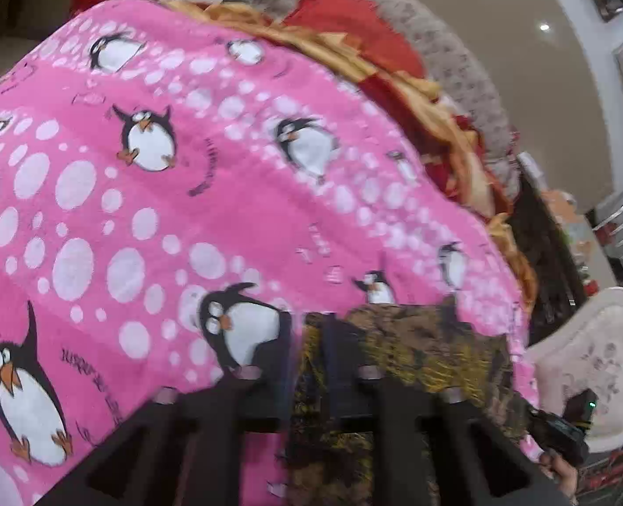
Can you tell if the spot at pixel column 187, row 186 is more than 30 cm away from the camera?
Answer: No.
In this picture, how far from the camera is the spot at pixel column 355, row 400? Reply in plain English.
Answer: Around 7.2 cm.
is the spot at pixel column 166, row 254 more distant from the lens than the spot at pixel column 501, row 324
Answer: No.
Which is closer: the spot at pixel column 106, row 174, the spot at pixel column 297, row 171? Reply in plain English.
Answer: Should be the spot at pixel column 106, row 174.
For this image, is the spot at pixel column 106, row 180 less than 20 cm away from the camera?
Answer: Yes.
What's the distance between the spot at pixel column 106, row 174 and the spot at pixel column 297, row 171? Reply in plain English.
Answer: It comes to 12.5 cm.
